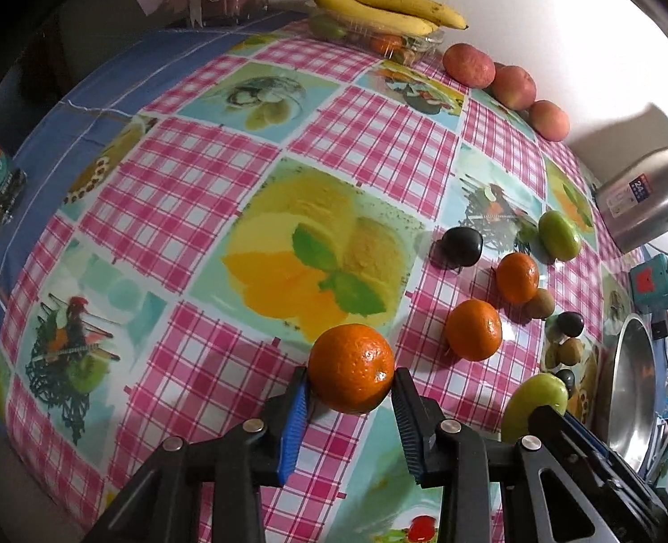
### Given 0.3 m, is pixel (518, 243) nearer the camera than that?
yes

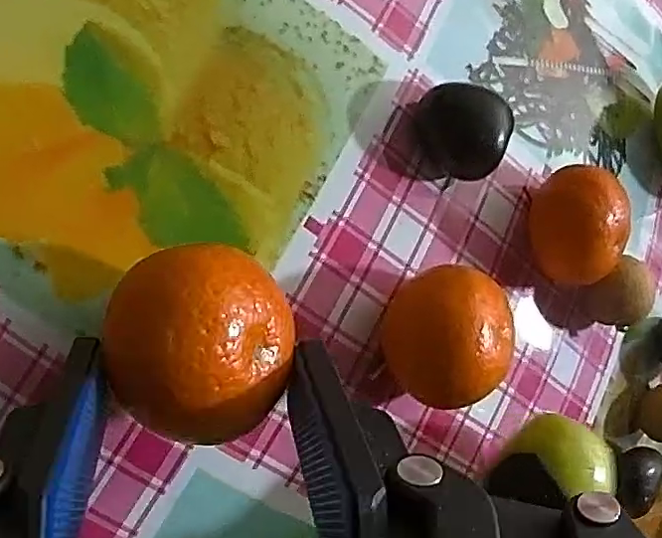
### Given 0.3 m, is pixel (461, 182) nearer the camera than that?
yes

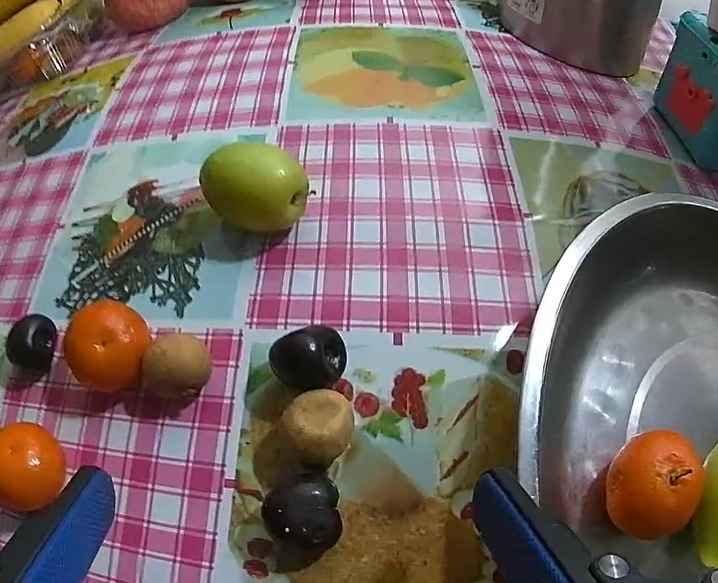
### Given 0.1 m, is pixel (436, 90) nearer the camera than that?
no

